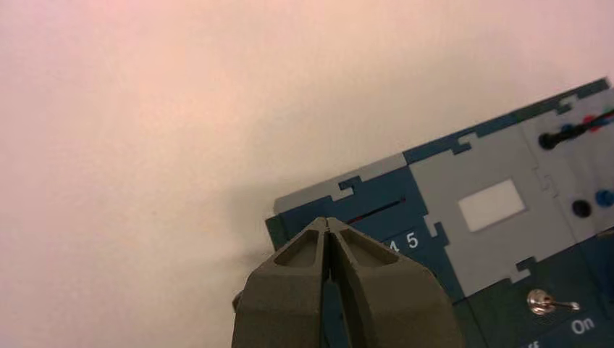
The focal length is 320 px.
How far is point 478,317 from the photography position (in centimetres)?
21.2

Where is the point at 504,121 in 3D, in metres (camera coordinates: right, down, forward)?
(0.155, -0.043, 0.243)

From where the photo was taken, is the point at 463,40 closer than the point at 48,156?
No

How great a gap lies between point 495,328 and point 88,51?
41.9 cm

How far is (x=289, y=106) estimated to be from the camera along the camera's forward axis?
1.038ft

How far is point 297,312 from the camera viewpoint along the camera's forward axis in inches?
2.77

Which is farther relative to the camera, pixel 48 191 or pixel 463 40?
pixel 463 40

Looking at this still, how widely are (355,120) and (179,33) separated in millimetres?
200

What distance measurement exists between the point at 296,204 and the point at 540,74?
0.343m

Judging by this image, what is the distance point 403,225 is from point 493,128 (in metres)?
0.108

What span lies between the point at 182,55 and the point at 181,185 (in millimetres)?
132

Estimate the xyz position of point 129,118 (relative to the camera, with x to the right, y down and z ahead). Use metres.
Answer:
(-0.168, -0.055, 0.296)

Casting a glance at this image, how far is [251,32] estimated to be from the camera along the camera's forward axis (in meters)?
0.327

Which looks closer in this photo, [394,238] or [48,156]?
[394,238]

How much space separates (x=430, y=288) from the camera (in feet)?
0.251

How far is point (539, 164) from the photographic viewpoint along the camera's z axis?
0.786 ft

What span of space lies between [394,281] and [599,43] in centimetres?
48.3

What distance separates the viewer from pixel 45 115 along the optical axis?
0.288 m

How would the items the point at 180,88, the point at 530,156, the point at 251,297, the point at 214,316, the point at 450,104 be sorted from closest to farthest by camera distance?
the point at 251,297
the point at 530,156
the point at 214,316
the point at 180,88
the point at 450,104

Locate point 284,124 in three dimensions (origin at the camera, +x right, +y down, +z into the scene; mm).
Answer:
(-22, -52, 313)

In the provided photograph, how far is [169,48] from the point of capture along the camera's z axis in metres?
0.314

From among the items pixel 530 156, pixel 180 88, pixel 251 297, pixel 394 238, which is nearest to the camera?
pixel 251 297

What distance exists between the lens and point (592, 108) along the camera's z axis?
25.4 centimetres
